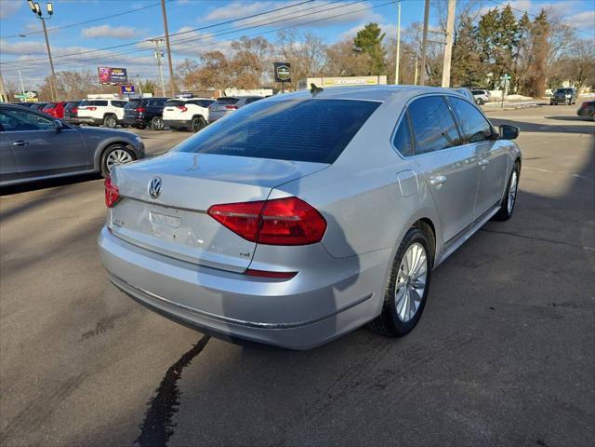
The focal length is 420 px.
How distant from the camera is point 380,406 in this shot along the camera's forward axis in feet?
7.45

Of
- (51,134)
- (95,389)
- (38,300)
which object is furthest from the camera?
(51,134)

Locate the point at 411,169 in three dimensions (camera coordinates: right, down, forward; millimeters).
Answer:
(746, -356, 2750)

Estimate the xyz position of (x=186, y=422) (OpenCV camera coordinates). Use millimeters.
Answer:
(-583, 1041, 2201)

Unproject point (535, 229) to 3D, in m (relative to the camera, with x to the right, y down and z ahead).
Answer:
(2.94, 0.07, 5.18)

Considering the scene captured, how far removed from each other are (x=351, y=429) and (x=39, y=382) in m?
1.89

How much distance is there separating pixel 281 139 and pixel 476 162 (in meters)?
2.03

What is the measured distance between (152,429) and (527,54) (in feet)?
271

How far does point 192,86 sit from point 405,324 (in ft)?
248

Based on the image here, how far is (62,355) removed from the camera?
2.80m

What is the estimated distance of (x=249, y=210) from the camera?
201 cm

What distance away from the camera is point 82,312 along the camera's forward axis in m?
3.36

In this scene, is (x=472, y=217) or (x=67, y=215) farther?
(x=67, y=215)

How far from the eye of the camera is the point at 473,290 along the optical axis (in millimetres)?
3584

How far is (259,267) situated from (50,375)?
164 cm

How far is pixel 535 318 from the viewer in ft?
10.3

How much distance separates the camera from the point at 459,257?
4297mm

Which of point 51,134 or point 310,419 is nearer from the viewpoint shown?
point 310,419

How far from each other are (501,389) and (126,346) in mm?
2383

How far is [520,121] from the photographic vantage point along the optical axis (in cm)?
2430

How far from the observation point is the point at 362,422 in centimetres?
217

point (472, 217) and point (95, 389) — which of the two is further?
point (472, 217)

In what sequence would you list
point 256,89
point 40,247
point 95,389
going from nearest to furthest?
point 95,389 < point 40,247 < point 256,89
